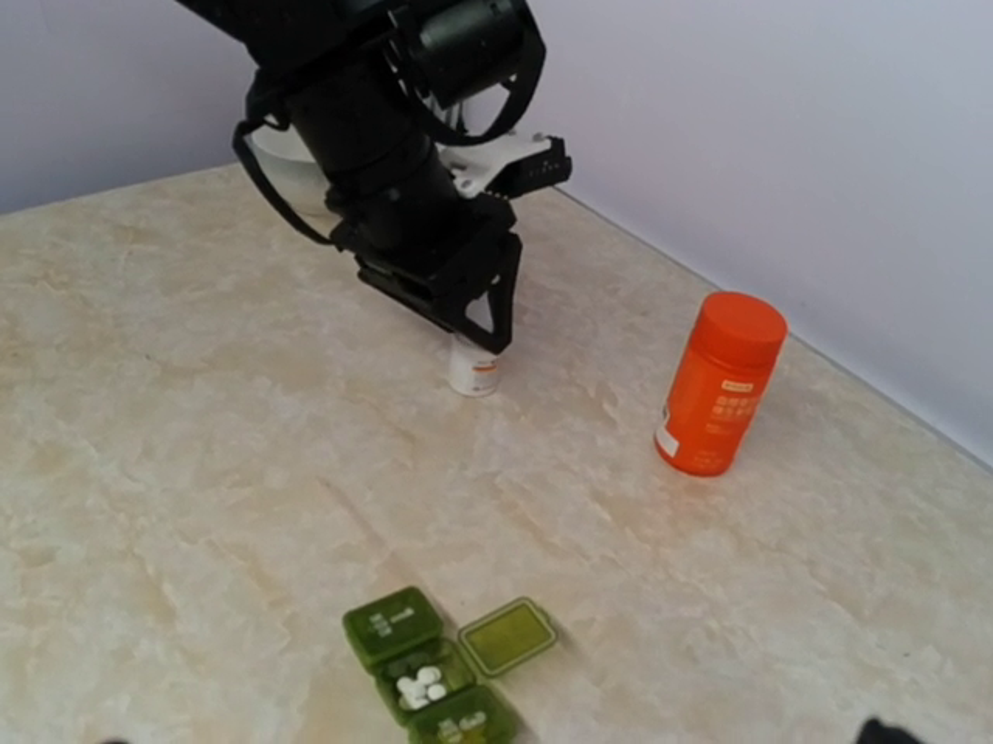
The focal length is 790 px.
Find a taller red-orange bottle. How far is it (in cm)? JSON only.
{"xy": [739, 334], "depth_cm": 42.5}
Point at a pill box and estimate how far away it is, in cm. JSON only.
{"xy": [394, 634], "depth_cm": 33.9}
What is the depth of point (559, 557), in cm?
42.0
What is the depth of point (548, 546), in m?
0.424
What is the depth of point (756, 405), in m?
0.458
